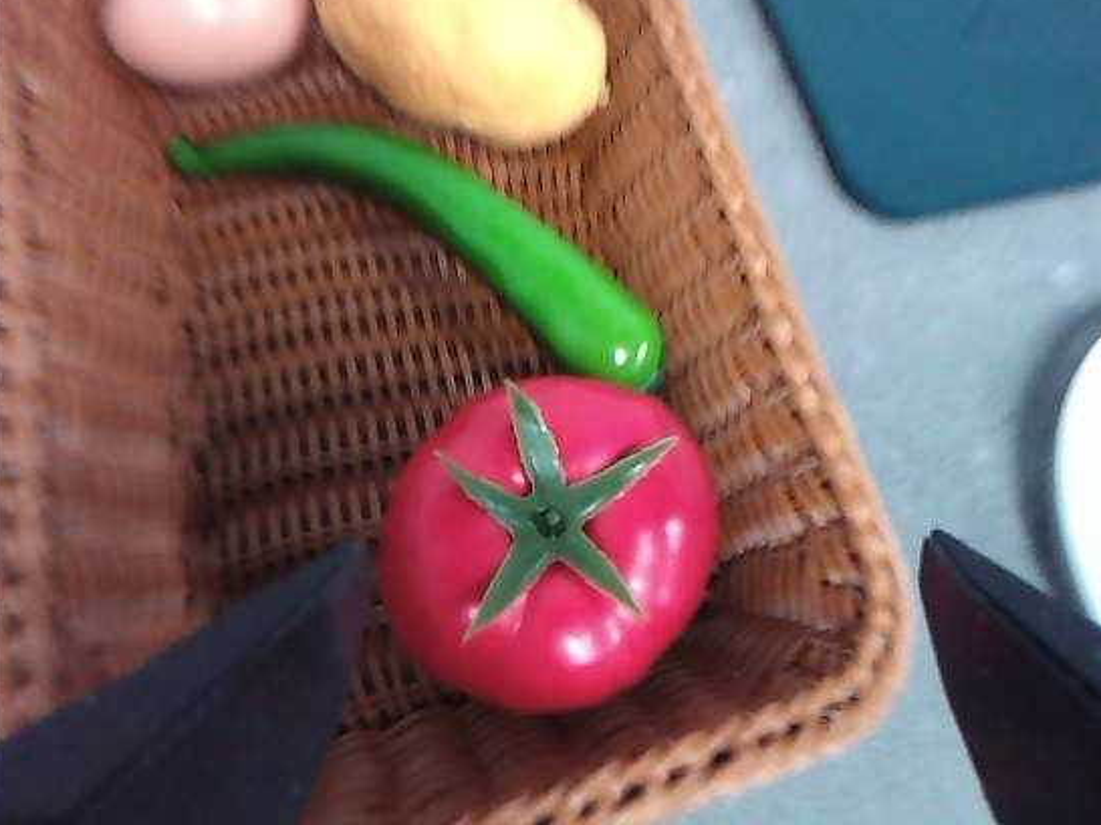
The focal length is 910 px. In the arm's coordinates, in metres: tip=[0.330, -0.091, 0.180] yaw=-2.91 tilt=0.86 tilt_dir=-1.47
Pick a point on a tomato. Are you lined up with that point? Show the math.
Tomato: pixel (553, 545)
Spot straight below the gripper: (593, 662)
Gap right in the picture ≈ -0.010 m
Gap up in the picture ≈ 0.023 m
Picture right, in the arm's axes = (cos(yaw), sin(yaw)) = (cos(-2.91), sin(-2.91)) = (-0.973, -0.230)
Picture up, in the arm's axes = (-sin(yaw), cos(yaw)) = (0.230, -0.973)
Move = gap right × picture right + gap up × picture up = -0.010 × (-0.973, -0.230) + 0.023 × (0.230, -0.973) = (0.015, -0.020) m
Goal = tip + move = (0.330, -0.091) + (0.015, -0.020) = (0.345, -0.111) m
Distance to move = √(0.015² + (-0.020)²) = 0.025 m
Lined up (within 0.02 m)? 0.025 ≥ 0.02, so no
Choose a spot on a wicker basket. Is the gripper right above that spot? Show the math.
Wicker basket: pixel (785, 364)
Spot straight below the gripper: (593, 662)
Gap right in the picture ≈ 0.049 m
Gap up in the picture ≈ 0.079 m
Picture right, in the arm's axes = (cos(yaw), sin(yaw)) = (cos(-2.91), sin(-2.91)) = (-0.973, -0.230)
Picture up, in the arm's axes = (-sin(yaw), cos(yaw)) = (0.230, -0.973)
Move = gap right × picture right + gap up × picture up = 0.049 × (-0.973, -0.230) + 0.079 × (0.230, -0.973) = (-0.030, -0.088) m
Goal = tip + move = (0.330, -0.091) + (-0.030, -0.088) = (0.300, -0.179) m
Distance to move = √((-0.030)² + (-0.088)²) = 0.093 m
Lined up (within 0.02 m)? 0.093 ≥ 0.02, so no
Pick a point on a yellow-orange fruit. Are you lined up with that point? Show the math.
Yellow-orange fruit: pixel (460, 11)
Spot straight below the gripper: (593, 662)
Gap right in the picture ≈ -0.045 m
Gap up in the picture ≈ 0.177 m
Picture right, in the arm's axes = (cos(yaw), sin(yaw)) = (cos(-2.91), sin(-2.91)) = (-0.973, -0.230)
Picture up, in the arm's axes = (-sin(yaw), cos(yaw)) = (0.230, -0.973)
Move = gap right × picture right + gap up × picture up = -0.045 × (-0.973, -0.230) + 0.177 × (0.230, -0.973) = (0.084, -0.162) m
Goal = tip + move = (0.330, -0.091) + (0.084, -0.162) = (0.414, -0.253) m
Distance to move = √(0.084² + (-0.162)²) = 0.182 m
Lined up (within 0.02 m)? 0.182 ≥ 0.02, so no
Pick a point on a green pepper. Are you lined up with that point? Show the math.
Green pepper: pixel (444, 220)
Spot straight below the gripper: (593, 662)
Gap right in the picture ≈ -0.046 m
Gap up in the picture ≈ 0.128 m
Picture right, in the arm's axes = (cos(yaw), sin(yaw)) = (cos(-2.91), sin(-2.91)) = (-0.973, -0.230)
Picture up, in the arm's axes = (-sin(yaw), cos(yaw)) = (0.230, -0.973)
Move = gap right × picture right + gap up × picture up = -0.046 × (-0.973, -0.230) + 0.128 × (0.230, -0.973) = (0.074, -0.114) m
Goal = tip + move = (0.330, -0.091) + (0.074, -0.114) = (0.404, -0.205) m
Distance to move = √(0.074² + (-0.114)²) = 0.136 m
Lined up (within 0.02 m)? 0.136 ≥ 0.02, so no
